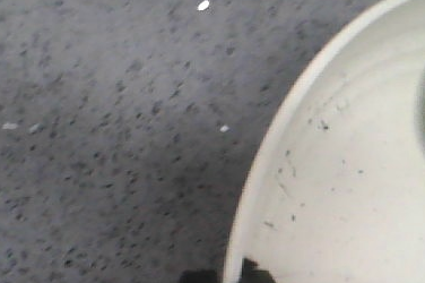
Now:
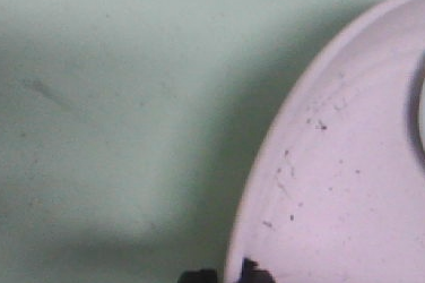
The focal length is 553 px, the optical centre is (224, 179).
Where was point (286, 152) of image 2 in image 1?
moved
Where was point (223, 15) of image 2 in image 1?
out of view
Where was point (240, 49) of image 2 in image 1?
out of view
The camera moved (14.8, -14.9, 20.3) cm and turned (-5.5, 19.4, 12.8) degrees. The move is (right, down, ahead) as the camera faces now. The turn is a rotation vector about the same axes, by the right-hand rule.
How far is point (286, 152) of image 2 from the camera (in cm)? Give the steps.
Match in image 1: it moved, so can't triangulate
Depth by eye ≈ 15.0 cm
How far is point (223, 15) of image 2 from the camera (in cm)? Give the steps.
Match in image 1: out of view, so can't triangulate
Depth by eye ≈ 16.4 cm
